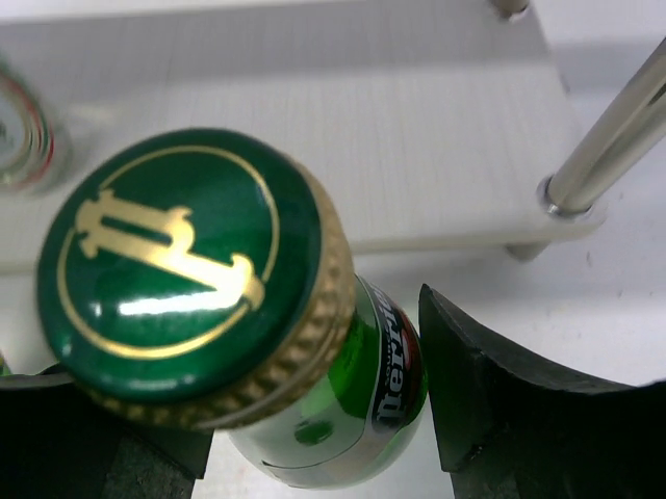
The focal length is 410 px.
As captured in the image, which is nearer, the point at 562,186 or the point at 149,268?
the point at 149,268

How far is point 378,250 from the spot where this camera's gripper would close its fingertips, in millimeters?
77

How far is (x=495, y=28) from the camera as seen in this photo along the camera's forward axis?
0.270m

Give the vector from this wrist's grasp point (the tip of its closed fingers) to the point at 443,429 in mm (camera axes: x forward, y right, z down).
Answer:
(-41, 33, 30)

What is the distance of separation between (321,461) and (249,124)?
0.640 feet

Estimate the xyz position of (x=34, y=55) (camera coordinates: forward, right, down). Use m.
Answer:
(0.269, -0.204, -0.128)

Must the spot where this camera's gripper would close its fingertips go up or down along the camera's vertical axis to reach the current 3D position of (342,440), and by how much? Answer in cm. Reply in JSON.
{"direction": "down", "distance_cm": 2.9}

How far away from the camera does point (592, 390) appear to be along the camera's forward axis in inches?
2.20

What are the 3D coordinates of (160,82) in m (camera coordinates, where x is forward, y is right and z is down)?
(0.258, -0.115, -0.105)

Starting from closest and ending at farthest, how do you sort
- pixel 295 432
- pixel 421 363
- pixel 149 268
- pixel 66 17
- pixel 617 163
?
pixel 149 268, pixel 295 432, pixel 421 363, pixel 617 163, pixel 66 17

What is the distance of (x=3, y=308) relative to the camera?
0.267 metres

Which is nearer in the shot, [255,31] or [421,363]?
[421,363]

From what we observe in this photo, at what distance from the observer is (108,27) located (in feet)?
0.915

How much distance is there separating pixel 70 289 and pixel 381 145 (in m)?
0.198

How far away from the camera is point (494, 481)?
0.075 meters

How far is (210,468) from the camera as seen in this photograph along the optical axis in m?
0.227

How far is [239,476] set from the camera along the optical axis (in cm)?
22.6

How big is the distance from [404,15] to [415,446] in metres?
0.277

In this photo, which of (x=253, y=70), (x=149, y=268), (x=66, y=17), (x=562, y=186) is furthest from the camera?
(x=66, y=17)

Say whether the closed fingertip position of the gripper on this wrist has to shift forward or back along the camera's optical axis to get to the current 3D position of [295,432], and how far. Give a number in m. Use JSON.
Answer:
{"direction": "back", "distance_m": 0.053}

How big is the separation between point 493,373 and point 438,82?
0.220 m

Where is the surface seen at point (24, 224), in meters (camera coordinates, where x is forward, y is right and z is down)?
(0.219, -0.172, -0.013)

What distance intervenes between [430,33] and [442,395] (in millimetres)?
245

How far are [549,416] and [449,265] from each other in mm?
227

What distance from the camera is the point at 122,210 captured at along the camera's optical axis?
0.061 m

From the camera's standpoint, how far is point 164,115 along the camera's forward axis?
0.809ft

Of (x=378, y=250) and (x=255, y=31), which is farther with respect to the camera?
(x=255, y=31)
